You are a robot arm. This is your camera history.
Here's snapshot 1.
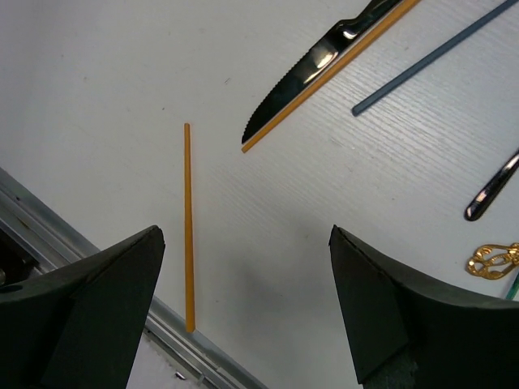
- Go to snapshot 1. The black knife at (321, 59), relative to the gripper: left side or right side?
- Right
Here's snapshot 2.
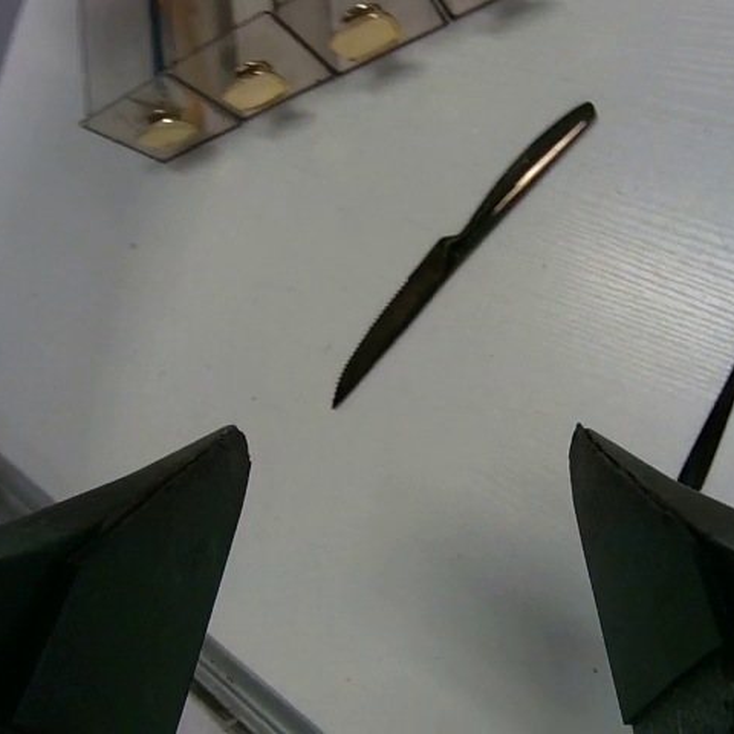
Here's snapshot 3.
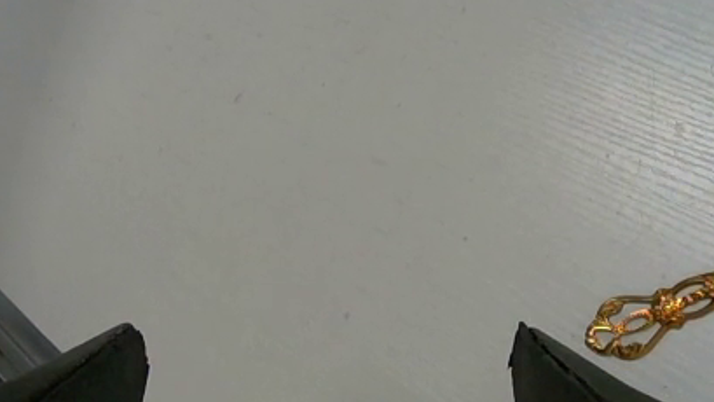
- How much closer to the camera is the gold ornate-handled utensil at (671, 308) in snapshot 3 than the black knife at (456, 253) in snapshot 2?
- 6.1 cm
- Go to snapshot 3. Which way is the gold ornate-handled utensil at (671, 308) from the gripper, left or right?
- Right
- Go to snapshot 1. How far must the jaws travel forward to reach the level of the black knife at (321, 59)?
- 15.4 cm
